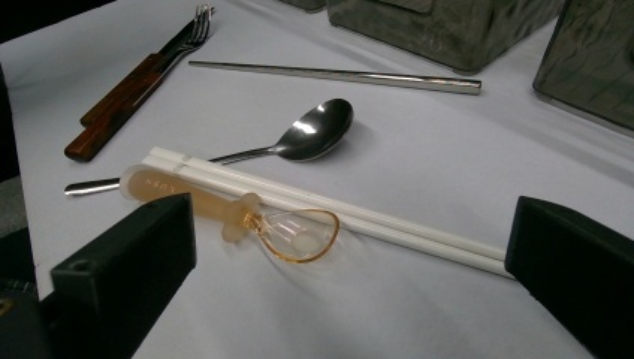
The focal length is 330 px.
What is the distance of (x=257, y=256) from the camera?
0.15m

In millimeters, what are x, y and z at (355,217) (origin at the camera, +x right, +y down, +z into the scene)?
(18, 18, 152)

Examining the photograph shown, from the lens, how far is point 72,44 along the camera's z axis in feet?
1.25

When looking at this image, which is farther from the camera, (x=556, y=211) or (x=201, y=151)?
(x=201, y=151)

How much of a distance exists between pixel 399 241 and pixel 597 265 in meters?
0.08

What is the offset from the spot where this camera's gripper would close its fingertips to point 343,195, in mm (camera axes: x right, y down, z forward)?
(5, 2, 54)

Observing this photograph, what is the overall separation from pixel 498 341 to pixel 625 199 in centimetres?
8.7

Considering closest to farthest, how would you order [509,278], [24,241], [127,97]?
[509,278] < [127,97] < [24,241]

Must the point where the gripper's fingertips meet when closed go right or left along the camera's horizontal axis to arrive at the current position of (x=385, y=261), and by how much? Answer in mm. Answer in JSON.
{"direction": "right", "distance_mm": 21}

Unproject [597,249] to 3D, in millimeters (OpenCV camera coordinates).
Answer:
(57, 14, 66)

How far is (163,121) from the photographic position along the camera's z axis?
239 millimetres

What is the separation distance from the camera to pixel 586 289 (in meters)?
0.07

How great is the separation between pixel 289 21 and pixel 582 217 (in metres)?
0.30

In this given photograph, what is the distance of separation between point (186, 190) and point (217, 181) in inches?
0.68

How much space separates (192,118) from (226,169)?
0.08 metres

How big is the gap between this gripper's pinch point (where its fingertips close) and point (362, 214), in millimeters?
42

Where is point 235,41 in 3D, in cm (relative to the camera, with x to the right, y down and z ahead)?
(-7.7, -13.1, 30.8)

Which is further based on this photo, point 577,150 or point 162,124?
point 162,124

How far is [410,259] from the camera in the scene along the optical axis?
13.8 cm

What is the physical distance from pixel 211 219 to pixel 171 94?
151mm

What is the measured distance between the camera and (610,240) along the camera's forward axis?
6.6 centimetres

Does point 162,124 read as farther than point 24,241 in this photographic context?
No

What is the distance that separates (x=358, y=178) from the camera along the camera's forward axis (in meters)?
0.17

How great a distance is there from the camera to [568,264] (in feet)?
0.23

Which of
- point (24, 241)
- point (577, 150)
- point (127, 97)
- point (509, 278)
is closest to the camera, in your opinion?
point (509, 278)

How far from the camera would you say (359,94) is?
219mm

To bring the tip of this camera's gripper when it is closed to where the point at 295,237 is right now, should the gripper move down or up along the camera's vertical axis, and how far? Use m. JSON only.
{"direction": "down", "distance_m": 0.021}
